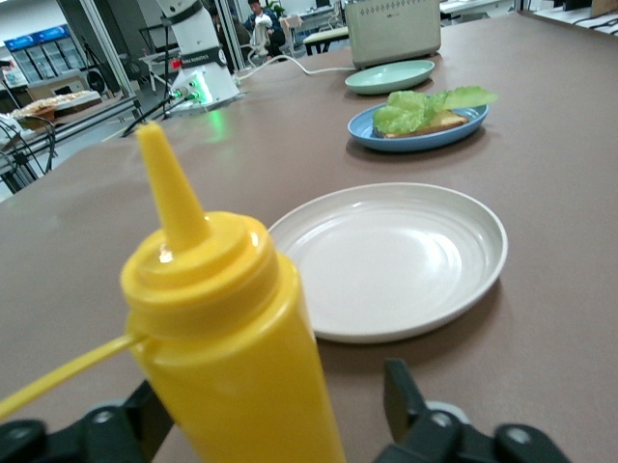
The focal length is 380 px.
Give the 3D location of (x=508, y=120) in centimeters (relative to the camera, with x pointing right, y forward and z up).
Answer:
(27.6, 51.9, 15.9)

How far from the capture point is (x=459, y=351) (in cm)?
22.5

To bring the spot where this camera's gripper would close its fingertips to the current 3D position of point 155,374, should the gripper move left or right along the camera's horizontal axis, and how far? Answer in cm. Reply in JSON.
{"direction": "left", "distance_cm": 2.3}

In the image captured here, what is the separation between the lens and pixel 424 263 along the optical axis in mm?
293

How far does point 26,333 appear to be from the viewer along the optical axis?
1.101 ft

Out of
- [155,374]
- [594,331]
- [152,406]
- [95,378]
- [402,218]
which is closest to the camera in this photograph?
[155,374]

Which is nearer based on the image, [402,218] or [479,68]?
[402,218]

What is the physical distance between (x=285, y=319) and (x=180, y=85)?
114.7 centimetres

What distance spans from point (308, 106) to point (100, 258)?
1.858 ft

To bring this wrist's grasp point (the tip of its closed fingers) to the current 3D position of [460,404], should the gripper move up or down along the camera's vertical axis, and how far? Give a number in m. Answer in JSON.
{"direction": "down", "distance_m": 0.032}

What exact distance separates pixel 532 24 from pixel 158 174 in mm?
1395

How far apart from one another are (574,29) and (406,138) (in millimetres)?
806

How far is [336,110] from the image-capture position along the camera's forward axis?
0.75m

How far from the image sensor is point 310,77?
1.15 meters

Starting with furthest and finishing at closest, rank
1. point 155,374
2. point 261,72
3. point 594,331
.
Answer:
point 261,72 > point 594,331 > point 155,374

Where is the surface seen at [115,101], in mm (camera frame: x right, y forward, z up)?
(-999, 1887, 670)

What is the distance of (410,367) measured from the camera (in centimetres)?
22.3

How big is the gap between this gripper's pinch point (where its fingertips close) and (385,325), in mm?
102

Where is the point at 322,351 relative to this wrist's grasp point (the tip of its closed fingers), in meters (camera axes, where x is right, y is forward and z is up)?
(0.018, 0.084, -0.019)

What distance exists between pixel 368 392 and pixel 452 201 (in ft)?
0.62

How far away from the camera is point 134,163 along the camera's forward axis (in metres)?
0.74

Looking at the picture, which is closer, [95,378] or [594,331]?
[594,331]

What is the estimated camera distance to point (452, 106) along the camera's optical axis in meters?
0.53

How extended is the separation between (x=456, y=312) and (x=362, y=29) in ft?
3.31

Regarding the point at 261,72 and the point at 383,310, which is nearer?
the point at 383,310

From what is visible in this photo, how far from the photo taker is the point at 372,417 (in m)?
0.20

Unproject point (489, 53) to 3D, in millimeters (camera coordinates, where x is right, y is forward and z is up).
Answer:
(432, 902, 438)
